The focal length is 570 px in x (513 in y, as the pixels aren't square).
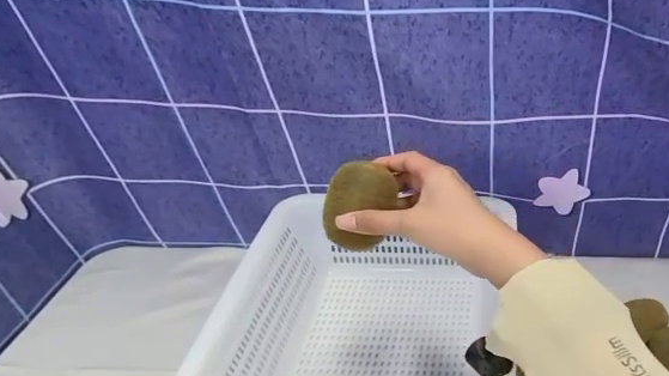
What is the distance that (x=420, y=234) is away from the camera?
0.381 m

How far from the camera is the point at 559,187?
1.923ft

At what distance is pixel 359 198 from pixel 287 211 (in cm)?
23.4

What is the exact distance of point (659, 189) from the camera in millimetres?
565

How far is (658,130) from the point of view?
52.7 centimetres

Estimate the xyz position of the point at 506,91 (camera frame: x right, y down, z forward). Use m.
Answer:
(0.160, -0.104, 0.538)

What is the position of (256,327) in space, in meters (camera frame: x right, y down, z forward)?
(-0.074, 0.148, 0.576)

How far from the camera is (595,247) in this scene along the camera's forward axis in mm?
631

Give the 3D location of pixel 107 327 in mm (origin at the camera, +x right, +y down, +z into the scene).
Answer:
(-241, 173, 705)

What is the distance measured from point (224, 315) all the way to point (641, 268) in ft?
1.562

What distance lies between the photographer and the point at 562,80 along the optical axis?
52.2 cm

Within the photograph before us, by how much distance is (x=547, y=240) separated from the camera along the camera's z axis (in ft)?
2.093

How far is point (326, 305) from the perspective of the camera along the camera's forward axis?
0.663 m

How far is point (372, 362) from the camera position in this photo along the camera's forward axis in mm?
578

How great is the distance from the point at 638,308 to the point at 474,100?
282 millimetres

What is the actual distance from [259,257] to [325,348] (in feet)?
0.407
